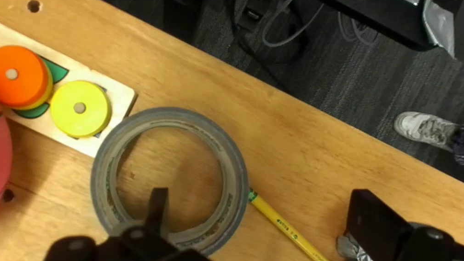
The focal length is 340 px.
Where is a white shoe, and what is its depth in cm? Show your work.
Pixel: (420, 127)
Edge pixels: (421, 141), (429, 114)
Size in pixels = sqrt((429 - 421)^2 + (141 - 114)^2) = 28 px
Actual size ≈ 9.8 cm
Depth = focal length * actual size / size in pixels = 340 * 9.8 / 28 = 119.0 cm
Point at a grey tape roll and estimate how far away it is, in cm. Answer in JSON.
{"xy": [207, 236], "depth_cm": 20.4}
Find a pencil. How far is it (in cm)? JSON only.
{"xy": [299, 243], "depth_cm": 24.2}
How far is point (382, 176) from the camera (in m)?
0.256
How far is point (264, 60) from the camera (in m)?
1.169
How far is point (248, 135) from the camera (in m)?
0.247
